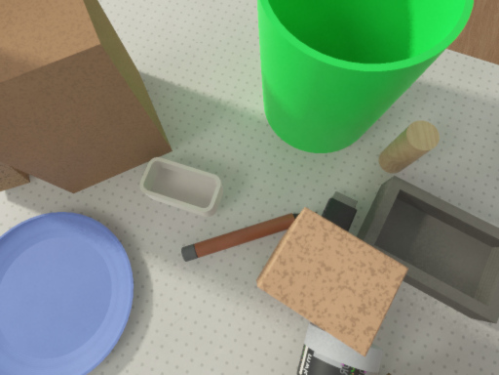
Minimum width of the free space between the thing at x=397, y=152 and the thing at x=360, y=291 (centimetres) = 10.8
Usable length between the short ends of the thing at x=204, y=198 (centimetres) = 6.2
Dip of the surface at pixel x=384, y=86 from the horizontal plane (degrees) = 87
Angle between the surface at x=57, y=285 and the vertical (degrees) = 90
